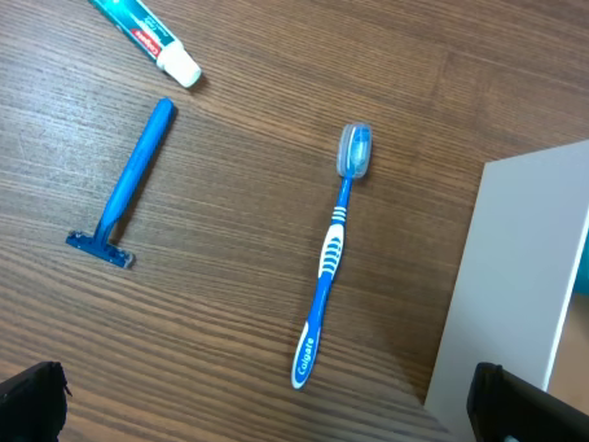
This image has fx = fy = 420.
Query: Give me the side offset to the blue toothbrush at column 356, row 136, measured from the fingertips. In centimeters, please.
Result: Right 5.7 cm.
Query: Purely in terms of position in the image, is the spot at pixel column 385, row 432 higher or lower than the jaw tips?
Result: Lower.
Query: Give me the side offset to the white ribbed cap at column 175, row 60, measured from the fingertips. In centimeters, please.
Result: Left 5.9 cm.
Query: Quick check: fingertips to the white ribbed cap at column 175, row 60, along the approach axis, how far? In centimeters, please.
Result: Approx. 21.5 cm.
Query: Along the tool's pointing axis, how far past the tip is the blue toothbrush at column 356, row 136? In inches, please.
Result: Approx. 8.0 in.
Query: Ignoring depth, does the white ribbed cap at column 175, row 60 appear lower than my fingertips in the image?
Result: No.
